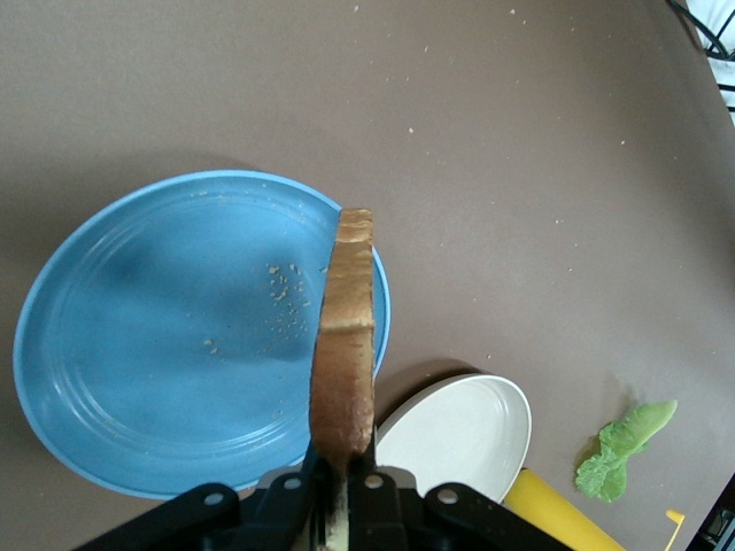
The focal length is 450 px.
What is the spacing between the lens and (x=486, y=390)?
40.2cm

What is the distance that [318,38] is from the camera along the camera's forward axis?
24.3 centimetres

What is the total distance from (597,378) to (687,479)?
499mm

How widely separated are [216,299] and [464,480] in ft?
1.067

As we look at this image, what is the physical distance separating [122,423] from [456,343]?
251 millimetres

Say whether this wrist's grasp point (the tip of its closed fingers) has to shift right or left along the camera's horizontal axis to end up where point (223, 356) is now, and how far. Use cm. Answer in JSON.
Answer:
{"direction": "left", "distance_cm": 8.0}

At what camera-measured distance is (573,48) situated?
13.14 inches

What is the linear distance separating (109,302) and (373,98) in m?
0.188

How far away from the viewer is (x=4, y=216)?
0.662 feet

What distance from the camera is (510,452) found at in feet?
1.471

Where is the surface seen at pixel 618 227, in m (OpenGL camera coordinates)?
(0.245, 0.052, -0.439)

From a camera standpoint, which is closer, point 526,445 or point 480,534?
point 480,534

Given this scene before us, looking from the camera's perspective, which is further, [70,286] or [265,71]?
[265,71]

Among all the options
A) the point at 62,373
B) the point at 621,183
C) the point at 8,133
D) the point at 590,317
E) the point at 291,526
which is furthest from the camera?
the point at 590,317

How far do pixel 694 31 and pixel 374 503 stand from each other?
494 mm

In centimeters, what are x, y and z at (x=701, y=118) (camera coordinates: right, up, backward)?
(33.4, 16.4, -44.7)

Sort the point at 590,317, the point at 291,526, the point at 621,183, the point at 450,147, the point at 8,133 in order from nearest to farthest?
the point at 291,526
the point at 8,133
the point at 450,147
the point at 621,183
the point at 590,317

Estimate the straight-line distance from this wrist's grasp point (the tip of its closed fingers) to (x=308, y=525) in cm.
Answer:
5.7

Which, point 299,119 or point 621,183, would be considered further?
point 621,183

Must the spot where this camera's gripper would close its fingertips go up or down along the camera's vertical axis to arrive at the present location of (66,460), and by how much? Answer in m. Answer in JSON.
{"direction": "down", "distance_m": 0.029}

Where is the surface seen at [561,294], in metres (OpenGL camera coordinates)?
(0.183, -0.013, -0.429)

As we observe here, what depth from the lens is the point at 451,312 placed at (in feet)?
1.195

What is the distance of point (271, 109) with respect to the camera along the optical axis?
0.243m

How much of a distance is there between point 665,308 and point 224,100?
55.5 centimetres

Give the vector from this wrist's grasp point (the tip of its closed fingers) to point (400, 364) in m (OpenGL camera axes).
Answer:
(0.033, -0.005, -0.191)

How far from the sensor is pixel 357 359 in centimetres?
12.5

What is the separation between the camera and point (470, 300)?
0.370 meters
